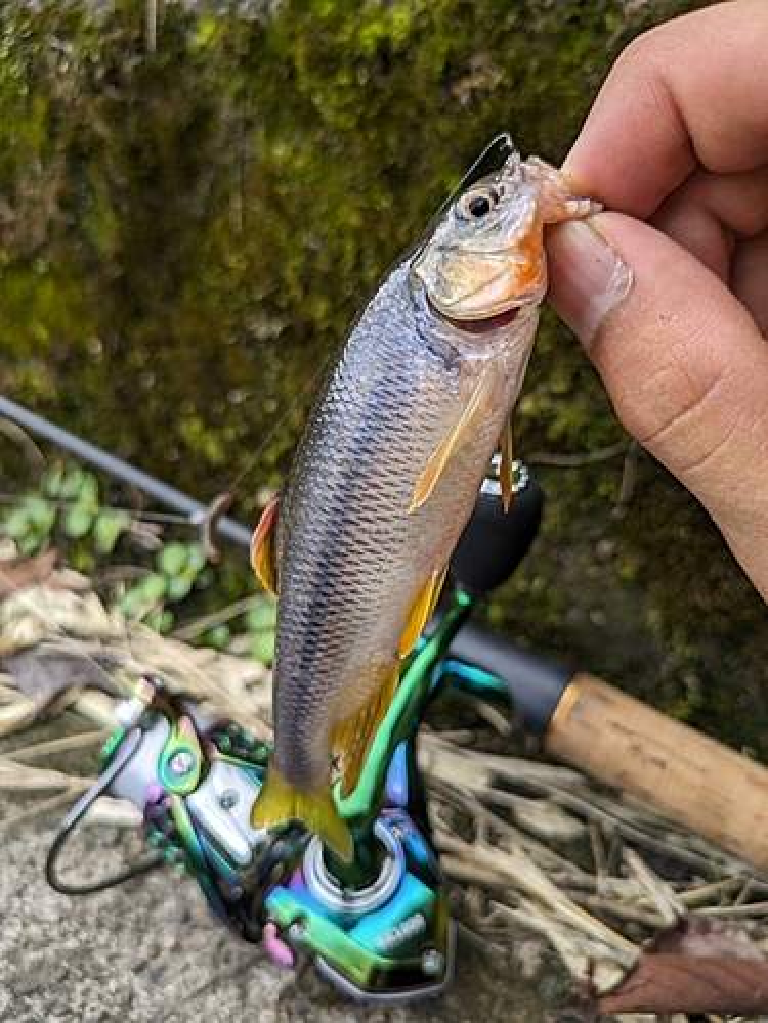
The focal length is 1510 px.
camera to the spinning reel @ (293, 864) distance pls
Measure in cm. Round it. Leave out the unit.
33
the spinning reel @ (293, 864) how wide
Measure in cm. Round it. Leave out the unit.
9
